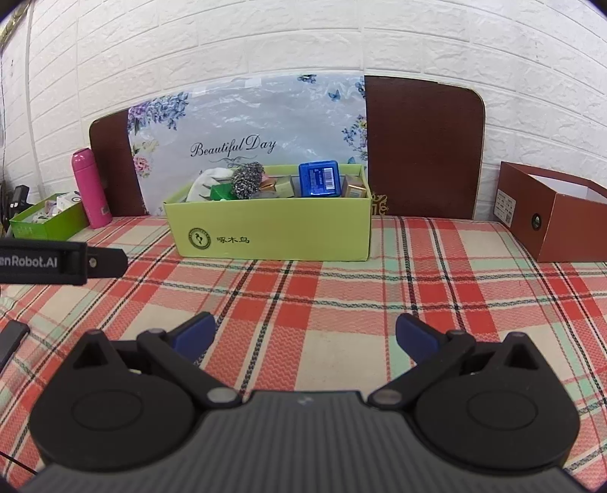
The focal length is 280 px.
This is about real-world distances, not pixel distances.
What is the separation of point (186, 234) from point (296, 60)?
339 mm

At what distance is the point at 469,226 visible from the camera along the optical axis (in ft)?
1.370

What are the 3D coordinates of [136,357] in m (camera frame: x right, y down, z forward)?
(-0.055, 0.037, 0.075)

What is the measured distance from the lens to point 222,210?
0.346 m

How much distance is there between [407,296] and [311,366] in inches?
5.51

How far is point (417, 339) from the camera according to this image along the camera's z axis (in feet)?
0.345

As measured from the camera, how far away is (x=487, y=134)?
40.4 cm

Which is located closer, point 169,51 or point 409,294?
point 409,294

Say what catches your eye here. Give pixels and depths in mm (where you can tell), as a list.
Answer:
- brown box (549, 220)
- blue pack (318, 179): 395 mm
- metal scrubber (247, 185): 383 mm

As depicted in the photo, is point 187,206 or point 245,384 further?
point 187,206

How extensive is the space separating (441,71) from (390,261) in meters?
0.341

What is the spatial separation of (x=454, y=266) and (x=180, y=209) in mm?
375

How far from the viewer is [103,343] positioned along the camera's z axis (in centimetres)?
6.8

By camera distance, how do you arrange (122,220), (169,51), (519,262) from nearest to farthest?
(519,262) → (169,51) → (122,220)

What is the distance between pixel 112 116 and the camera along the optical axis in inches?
19.12

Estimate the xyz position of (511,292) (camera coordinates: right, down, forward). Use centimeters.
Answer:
(25.8, 5.9, 27.7)

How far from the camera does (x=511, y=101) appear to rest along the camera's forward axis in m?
0.362

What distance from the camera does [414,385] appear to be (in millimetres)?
60
